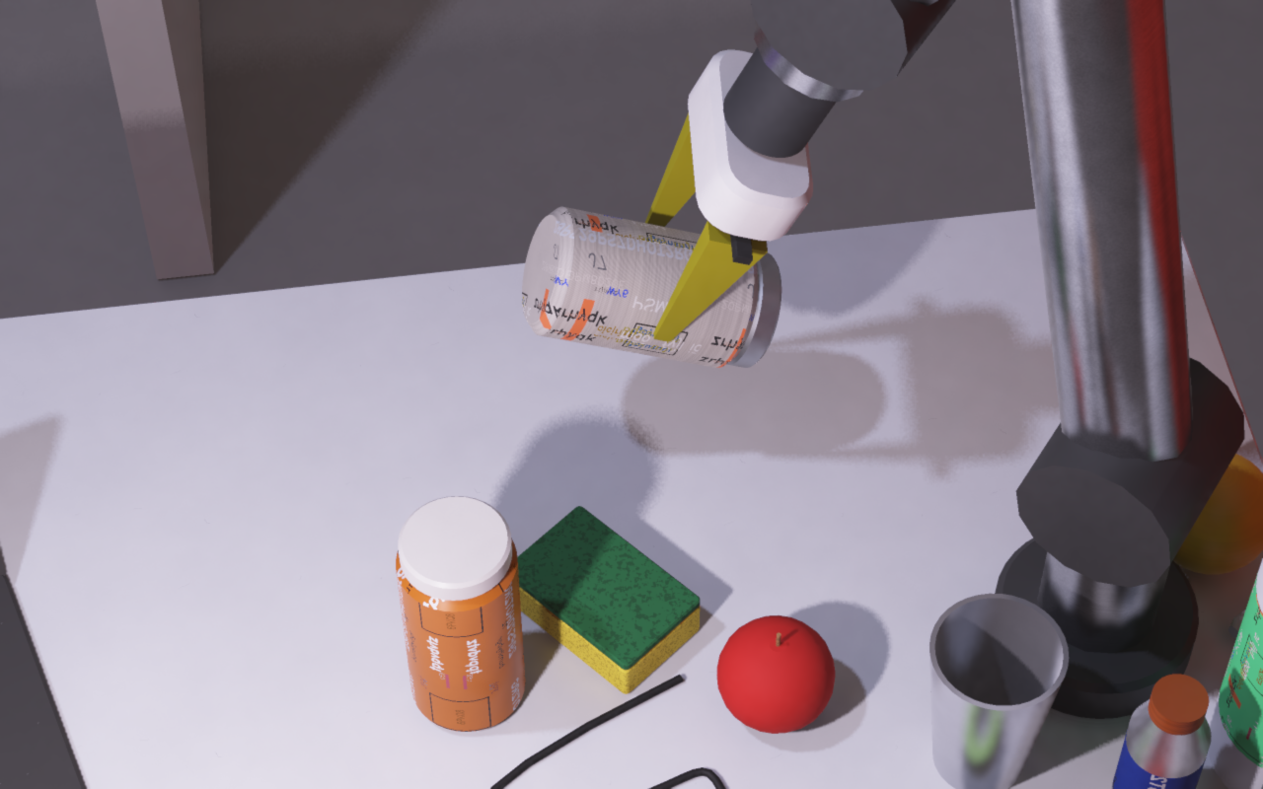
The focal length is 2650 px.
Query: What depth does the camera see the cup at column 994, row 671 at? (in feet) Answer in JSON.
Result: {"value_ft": 4.9}
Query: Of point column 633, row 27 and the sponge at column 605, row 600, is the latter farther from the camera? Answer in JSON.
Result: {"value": false}
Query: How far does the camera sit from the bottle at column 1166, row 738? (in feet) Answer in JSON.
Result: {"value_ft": 4.6}
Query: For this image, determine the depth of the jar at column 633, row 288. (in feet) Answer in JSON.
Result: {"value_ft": 4.9}
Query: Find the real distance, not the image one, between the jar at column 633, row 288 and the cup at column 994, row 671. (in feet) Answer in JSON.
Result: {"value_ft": 1.0}
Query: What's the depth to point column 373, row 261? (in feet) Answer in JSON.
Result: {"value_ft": 8.7}
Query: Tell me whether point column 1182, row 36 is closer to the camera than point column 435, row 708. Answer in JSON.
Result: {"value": false}
